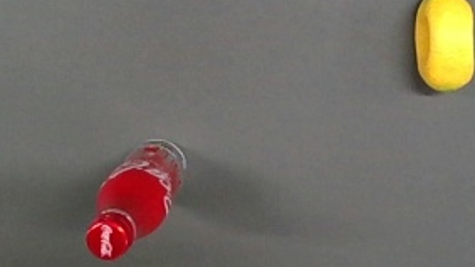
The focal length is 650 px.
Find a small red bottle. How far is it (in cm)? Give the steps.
Location: (135, 197)
Edge pixels: (109, 175), (158, 224)
Span in the image = sqrt((158 - 109)**2 + (224 - 175)**2) = 69 px
Actual span ~ 5.0 cm
Distance = focal length * actual span / span in the image = 650 * 5.0 / 69 = 47.1 cm
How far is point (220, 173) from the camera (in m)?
0.586
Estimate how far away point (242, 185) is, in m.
0.588
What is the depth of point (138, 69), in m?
0.570
